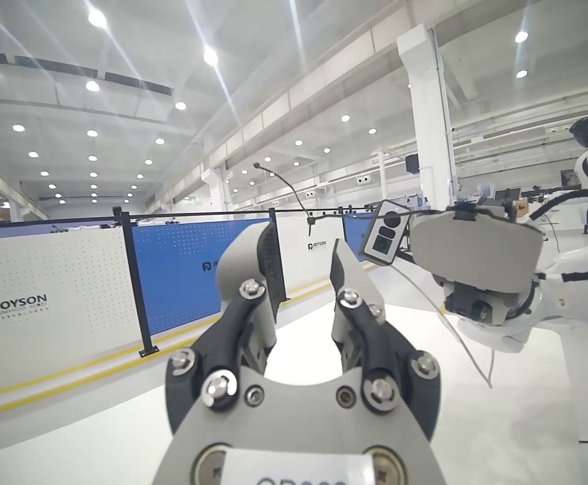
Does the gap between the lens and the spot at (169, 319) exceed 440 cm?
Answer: No.
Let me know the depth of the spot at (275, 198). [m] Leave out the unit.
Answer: 6.201
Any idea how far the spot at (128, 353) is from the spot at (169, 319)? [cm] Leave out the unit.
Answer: 38.5
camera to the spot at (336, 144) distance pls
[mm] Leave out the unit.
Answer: 6051
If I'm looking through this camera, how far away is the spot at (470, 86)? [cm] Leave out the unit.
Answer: 429.2
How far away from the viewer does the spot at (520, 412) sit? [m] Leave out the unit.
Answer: 0.261
